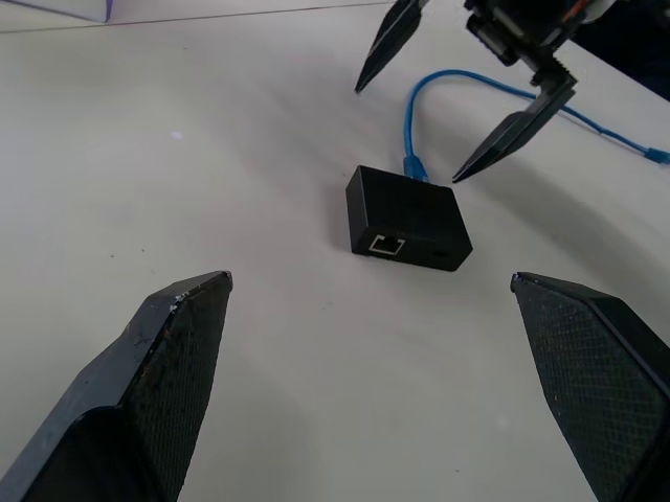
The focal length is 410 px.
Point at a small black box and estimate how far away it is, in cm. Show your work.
Position in the image: (405, 220)
Opposite edges: (348, 208), (464, 229)
Size in the image = √((464 - 348)² + (229 - 208)²) = 118 px
Actual size ≈ 5.7 cm
Distance = focal length × actual size / size in the image = 410 × 5.7 / 118 = 19.8 cm
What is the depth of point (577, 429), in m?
0.074
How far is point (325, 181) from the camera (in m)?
0.213
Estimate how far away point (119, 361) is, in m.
0.061
